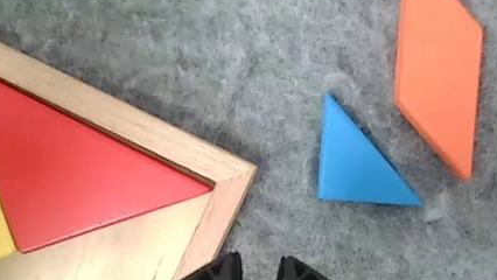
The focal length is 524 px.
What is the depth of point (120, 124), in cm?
17.2
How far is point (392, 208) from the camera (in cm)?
17.7
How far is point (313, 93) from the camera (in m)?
0.177
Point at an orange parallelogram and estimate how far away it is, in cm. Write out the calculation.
Pixel: (439, 61)
Opposite edges: (397, 61), (480, 67)
Apparent size = √((480 − 397)² + (67 − 61)²) = 83 px
Physical size ≈ 2.6 cm
Depth = focal length × physical size / apparent size = 524 × 2.6 / 83 = 16.4 cm
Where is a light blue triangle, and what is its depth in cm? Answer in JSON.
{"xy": [357, 167], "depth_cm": 16.9}
